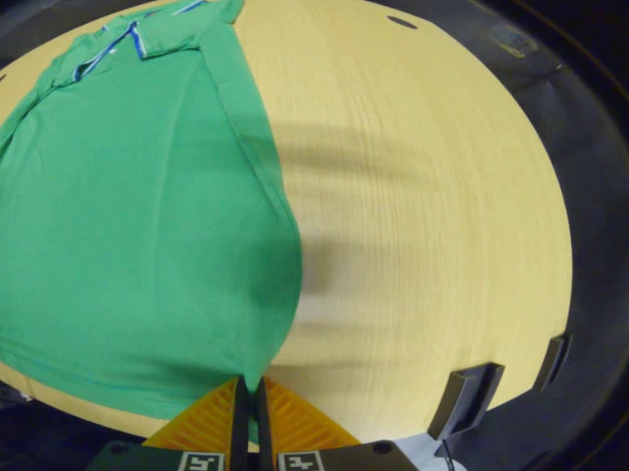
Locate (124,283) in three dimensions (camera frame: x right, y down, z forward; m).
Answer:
(-0.112, 0.031, 0.127)

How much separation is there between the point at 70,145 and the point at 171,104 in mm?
92

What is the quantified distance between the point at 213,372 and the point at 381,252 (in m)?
0.131

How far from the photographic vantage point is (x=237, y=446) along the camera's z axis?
0.062 metres

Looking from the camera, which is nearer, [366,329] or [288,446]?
[288,446]

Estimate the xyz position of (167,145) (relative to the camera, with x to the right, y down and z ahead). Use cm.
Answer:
(-9.3, -7.3, 15.0)

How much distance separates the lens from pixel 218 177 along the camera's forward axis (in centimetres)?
15.3

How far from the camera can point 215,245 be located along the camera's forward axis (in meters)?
0.144

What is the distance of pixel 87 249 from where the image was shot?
12.5 cm

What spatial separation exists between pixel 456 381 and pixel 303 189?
18.5 centimetres

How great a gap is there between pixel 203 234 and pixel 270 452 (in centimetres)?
13.0

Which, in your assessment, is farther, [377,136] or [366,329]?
[377,136]

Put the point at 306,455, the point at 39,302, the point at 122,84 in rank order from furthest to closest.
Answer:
the point at 122,84
the point at 39,302
the point at 306,455

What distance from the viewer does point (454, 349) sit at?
0.519 feet

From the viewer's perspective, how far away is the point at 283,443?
0.068 meters

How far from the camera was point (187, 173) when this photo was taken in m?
0.149

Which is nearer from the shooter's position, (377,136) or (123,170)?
(123,170)

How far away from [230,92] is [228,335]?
0.640ft

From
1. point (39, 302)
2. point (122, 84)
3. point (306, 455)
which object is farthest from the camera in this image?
point (122, 84)

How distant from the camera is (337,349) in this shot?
14.4 centimetres

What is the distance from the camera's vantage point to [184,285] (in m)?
0.136

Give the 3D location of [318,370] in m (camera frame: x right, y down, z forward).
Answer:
(0.006, 0.089, 0.140)

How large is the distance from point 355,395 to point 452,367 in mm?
80
